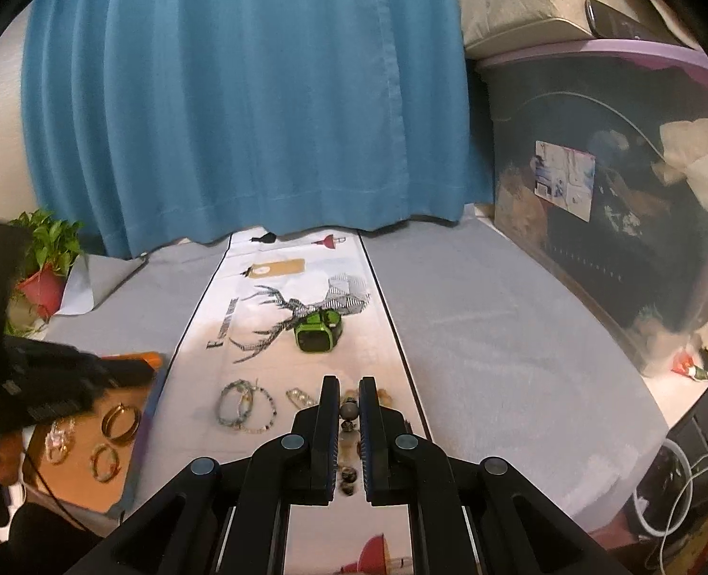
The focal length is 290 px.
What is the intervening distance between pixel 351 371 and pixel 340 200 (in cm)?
40.9

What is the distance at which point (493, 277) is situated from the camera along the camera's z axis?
480 millimetres

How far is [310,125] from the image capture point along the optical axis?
0.542 meters

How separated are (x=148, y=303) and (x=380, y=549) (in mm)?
581

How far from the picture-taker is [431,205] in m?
0.671

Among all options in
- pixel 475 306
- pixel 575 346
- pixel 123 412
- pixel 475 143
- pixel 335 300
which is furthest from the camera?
pixel 475 143

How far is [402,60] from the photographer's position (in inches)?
18.75

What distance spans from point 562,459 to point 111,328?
0.731 metres

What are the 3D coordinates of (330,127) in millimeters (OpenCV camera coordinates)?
(-45, -332, 540)

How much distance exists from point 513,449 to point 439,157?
23.00 inches

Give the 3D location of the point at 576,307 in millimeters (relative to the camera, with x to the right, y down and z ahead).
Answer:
(363, 26, 375)

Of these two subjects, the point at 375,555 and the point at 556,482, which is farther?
the point at 556,482

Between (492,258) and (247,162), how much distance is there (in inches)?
22.98

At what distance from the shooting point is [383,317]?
1.358 ft

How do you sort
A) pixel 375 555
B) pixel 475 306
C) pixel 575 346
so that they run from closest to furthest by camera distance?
pixel 375 555 → pixel 575 346 → pixel 475 306

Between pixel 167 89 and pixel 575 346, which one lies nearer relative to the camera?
pixel 575 346

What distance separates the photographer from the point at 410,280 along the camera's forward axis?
493 millimetres

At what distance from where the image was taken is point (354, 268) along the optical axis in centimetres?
53.9

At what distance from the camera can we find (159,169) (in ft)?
1.925

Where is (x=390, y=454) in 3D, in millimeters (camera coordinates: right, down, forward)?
(10, 44, 68)

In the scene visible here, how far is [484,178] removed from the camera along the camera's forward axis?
0.669m

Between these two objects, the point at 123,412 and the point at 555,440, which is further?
the point at 123,412

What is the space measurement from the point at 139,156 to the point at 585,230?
956mm
